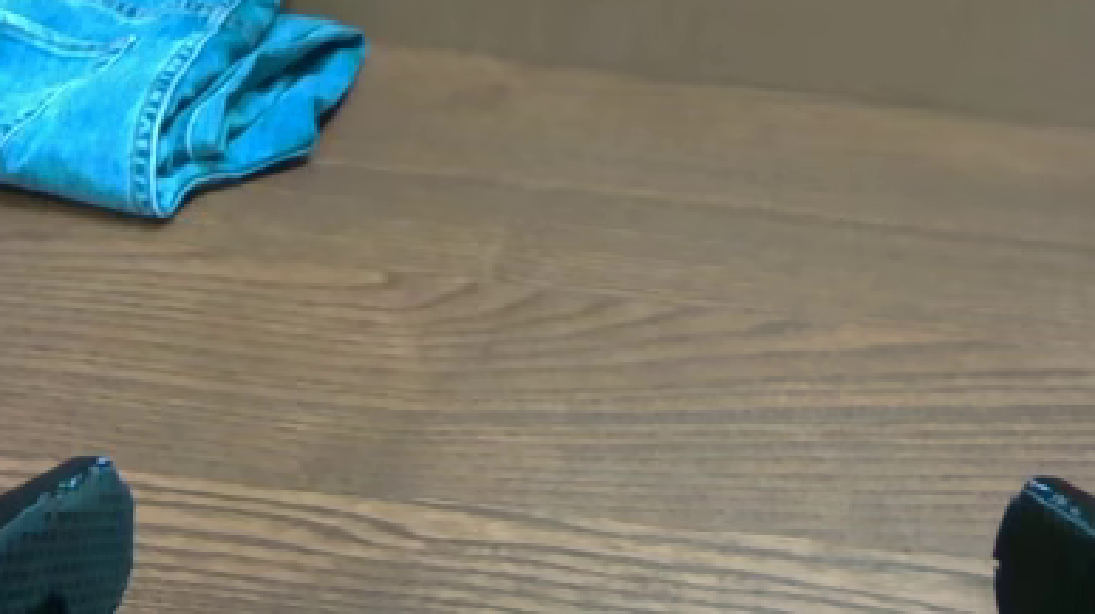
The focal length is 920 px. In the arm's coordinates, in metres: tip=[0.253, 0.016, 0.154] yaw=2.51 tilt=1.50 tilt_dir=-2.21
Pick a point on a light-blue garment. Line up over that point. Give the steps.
Light-blue garment: pixel (94, 72)
Where the gripper would land: below the image
Gap right in the image ≈ -0.220 m
Gap up in the image ≈ 0.343 m
Image right, in the arm's axes = (cos(yaw), sin(yaw)) = (cos(2.51), sin(2.51)) = (-0.807, 0.590)
Image up, in the arm's axes = (-sin(yaw), cos(yaw)) = (-0.590, -0.807)
Move = gap right × image right + gap up × image up = -0.220 × (-0.807, 0.590) + 0.343 × (-0.590, -0.807) = (-0.025, -0.407) m
New position = tip + move = (0.253, 0.016) + (-0.025, -0.407) = (0.228, -0.391) m
Distance to move = √((-0.025)² + (-0.407)²) = 0.408 m
Lined up before moving (within 0.02 m)? 0.408 ≥ 0.02, so no
